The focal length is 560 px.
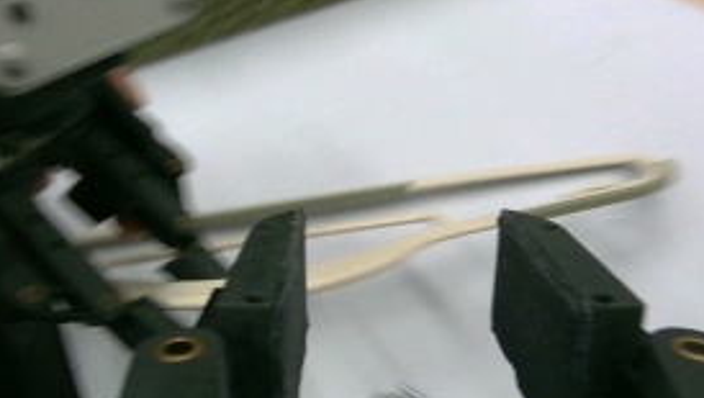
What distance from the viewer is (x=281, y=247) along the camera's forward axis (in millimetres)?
89

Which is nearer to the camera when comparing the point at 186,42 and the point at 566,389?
the point at 566,389

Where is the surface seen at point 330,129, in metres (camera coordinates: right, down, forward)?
(-0.013, -0.042, 0.344)

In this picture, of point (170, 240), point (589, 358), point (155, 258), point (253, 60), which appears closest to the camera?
point (589, 358)

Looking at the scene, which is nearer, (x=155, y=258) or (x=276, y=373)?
(x=276, y=373)

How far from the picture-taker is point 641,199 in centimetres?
28.9

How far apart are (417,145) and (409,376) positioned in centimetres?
14.8

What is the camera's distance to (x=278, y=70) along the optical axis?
0.394 meters

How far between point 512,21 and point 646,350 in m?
0.399

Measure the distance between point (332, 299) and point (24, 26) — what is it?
0.534 ft

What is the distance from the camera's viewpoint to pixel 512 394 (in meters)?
0.217

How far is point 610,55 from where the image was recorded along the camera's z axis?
388 millimetres

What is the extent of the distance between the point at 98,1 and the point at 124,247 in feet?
0.479

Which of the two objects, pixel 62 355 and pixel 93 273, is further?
pixel 62 355

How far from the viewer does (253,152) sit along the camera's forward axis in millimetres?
332

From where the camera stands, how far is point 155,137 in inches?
8.04

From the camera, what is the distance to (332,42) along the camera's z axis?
41.9cm

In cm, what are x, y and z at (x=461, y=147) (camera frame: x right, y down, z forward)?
(6.4, -3.0, 32.7)

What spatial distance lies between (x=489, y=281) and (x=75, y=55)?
7.55 inches

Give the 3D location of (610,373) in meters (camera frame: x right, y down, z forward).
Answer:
(0.034, 0.023, 0.072)

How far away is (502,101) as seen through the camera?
0.356 meters

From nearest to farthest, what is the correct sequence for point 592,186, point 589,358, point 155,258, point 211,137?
point 589,358 < point 155,258 < point 592,186 < point 211,137

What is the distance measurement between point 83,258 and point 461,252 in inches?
6.61
